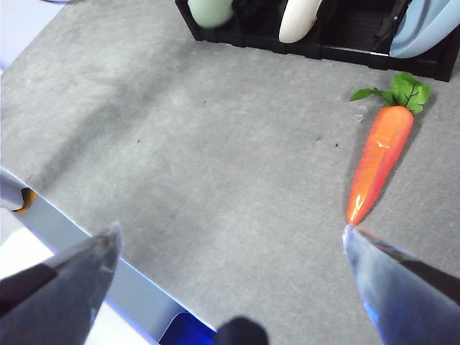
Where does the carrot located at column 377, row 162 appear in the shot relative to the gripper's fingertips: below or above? Above
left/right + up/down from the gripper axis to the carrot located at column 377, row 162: Right 15.0 cm and down 4.2 cm
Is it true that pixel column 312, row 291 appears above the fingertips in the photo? No
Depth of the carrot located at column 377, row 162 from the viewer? 34.2 cm
